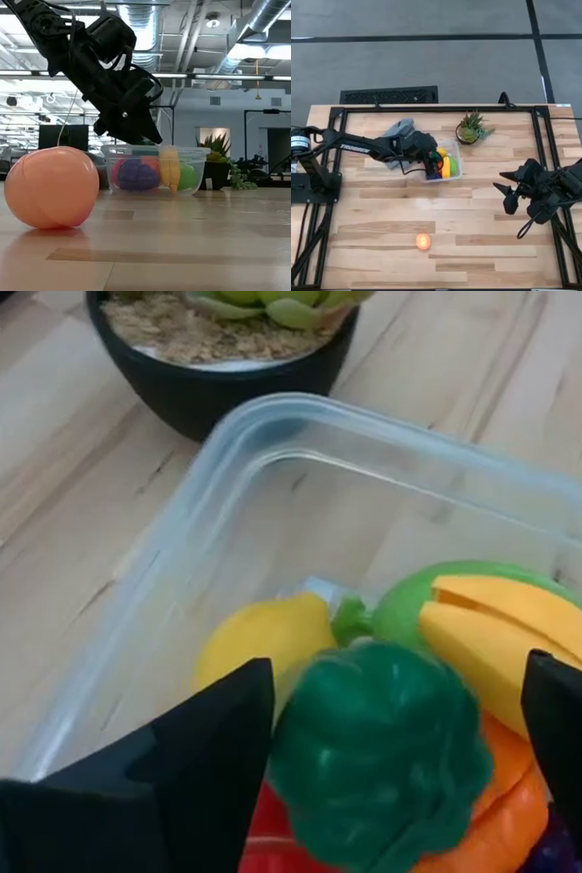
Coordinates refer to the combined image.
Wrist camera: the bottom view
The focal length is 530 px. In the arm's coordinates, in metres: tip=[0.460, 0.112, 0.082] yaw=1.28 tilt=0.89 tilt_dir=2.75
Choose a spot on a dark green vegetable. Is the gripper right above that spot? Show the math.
Dark green vegetable: at (380, 736)
Where the gripper would land: (394, 678)
Offset right in the image: about -0.004 m
Offset up in the image: about -0.014 m
Image right, in the arm's axes = (cos(yaw), sin(yaw)) = (cos(1.28), sin(1.28)) = (0.287, 0.958)
Image up, in the arm's axes = (-sin(yaw), cos(yaw)) = (-0.958, 0.287)
Move = offset right * image right + offset up * image up = -0.004 * (0.287, 0.958) + (-0.014) * (-0.958, 0.287) = (0.012, -0.008) m
Target = tip + move = (0.460, 0.112) + (0.012, -0.008) = (0.472, 0.104) m
Distance to move = sqrt(0.012^2 + (-0.008)^2) = 0.014 m
Lined up (within 0.02 m)? 0.014 < 0.02, so yes
